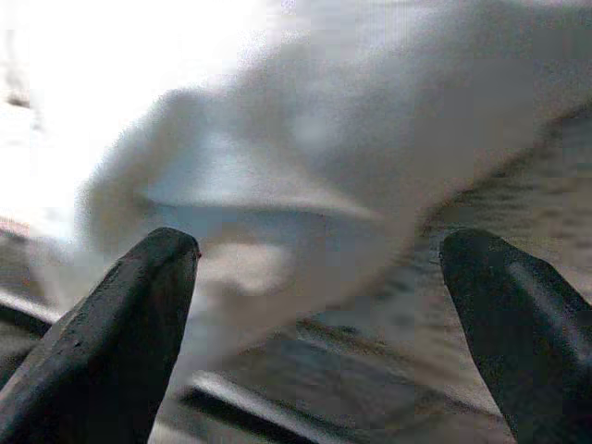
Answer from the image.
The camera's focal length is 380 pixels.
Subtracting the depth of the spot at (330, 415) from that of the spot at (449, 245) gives -0.096 meters.
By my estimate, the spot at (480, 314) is 0.084 meters from the camera.
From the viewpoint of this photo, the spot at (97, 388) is 0.057 meters away.
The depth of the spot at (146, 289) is 0.069 meters.
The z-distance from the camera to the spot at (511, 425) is 0.072 meters.
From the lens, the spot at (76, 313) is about 0.064 meters away.
